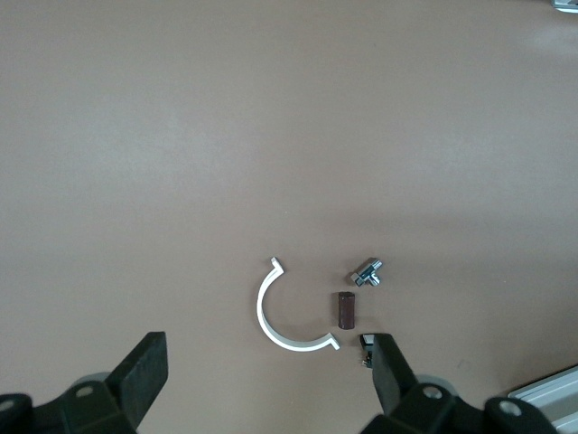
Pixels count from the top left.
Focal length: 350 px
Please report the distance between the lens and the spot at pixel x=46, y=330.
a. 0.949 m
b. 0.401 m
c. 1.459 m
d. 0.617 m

d. 0.617 m

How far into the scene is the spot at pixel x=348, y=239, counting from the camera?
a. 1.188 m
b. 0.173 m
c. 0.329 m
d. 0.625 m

d. 0.625 m

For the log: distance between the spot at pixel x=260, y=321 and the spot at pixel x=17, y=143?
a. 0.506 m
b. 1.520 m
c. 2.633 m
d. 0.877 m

a. 0.506 m

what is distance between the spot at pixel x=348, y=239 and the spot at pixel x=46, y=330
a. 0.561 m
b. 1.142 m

a. 0.561 m

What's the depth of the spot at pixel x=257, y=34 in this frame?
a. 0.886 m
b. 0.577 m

b. 0.577 m

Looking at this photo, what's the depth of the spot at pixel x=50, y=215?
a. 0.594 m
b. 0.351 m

a. 0.594 m

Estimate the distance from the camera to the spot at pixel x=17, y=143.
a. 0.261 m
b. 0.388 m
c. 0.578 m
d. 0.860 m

c. 0.578 m

